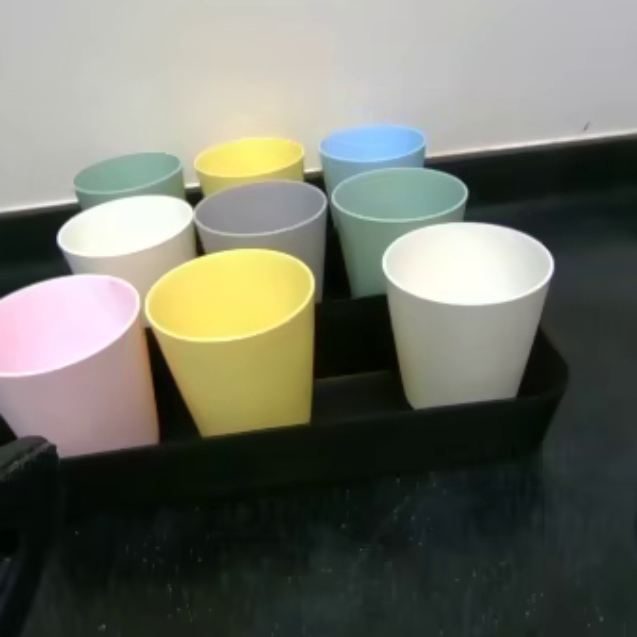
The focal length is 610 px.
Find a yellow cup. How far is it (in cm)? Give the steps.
Position in the image: (232, 300)
Edge pixels: (224, 253), (248, 430)
Apparent span = sqrt((248 - 224)^2 + (430 - 253)^2) = 179 px
Physical span: about 8.5 cm
Depth = focal length * physical span / apparent span = 610 * 8.5 / 179 = 29.0 cm
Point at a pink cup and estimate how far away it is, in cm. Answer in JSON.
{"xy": [53, 347], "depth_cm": 29.7}
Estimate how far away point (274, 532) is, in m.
0.265
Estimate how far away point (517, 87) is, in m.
0.465
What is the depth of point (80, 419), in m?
0.255
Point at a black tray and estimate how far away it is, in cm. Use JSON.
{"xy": [366, 438], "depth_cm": 27.4}
